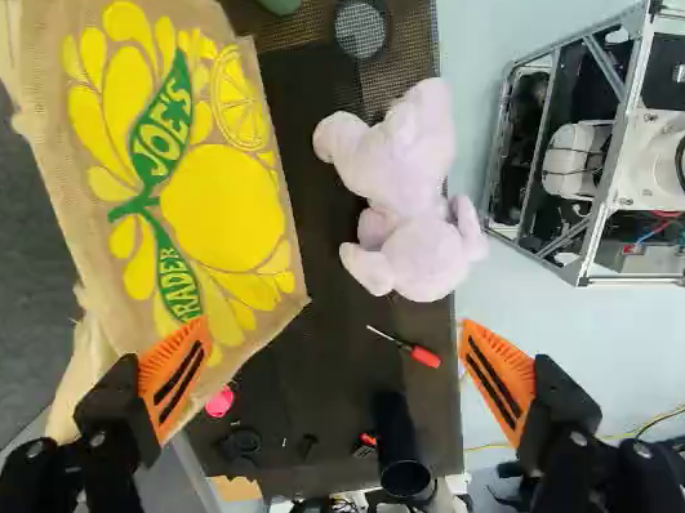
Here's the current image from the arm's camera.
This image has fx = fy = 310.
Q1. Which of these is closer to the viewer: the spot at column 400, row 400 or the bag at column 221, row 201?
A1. Comparing the spot at column 400, row 400 with the bag at column 221, row 201, the nearer to the camera is the bag at column 221, row 201.

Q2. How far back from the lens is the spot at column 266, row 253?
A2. The z-distance from the camera to the spot at column 266, row 253 is 47.9 cm.

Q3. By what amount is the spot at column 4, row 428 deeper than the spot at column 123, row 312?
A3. The depth gap between the spot at column 123, row 312 and the farther spot at column 4, row 428 is 8.3 cm.

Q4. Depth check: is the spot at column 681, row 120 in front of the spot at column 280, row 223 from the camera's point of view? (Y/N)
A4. N

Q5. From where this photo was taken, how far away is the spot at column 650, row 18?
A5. From the viewpoint of this photo, the spot at column 650, row 18 is 52.3 cm away.

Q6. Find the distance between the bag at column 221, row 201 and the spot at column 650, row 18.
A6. A string stretched from the bag at column 221, row 201 to the spot at column 650, row 18 would measure 78.1 cm.

